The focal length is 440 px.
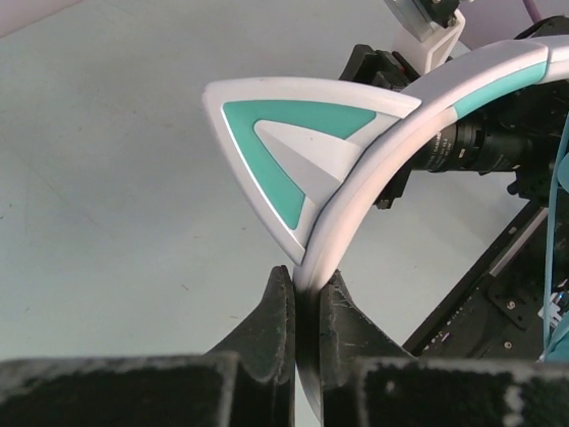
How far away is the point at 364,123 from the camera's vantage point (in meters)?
0.107

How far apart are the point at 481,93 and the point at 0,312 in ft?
1.873

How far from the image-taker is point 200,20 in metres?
0.720

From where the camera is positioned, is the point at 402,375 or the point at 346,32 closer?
the point at 402,375

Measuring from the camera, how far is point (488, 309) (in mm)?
568

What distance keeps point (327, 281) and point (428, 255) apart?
1.664 feet

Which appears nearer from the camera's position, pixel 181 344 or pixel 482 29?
pixel 181 344

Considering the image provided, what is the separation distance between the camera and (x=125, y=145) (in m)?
0.616

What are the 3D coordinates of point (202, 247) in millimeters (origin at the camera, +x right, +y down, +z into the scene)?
(-104, 43, 568)

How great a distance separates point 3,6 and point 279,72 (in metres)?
0.395

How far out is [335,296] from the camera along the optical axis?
11.0 cm

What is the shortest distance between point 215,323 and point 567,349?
1.382 feet

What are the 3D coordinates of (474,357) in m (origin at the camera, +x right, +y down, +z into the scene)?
(0.246, 0.185, 0.541)

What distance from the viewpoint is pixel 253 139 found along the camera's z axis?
111 millimetres

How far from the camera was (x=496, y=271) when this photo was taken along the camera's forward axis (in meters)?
0.588

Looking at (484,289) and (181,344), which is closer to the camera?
(181,344)

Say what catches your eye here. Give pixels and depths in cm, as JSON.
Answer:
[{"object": "headband", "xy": [493, 77], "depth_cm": 10.0}]

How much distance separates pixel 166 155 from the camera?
2.022 feet
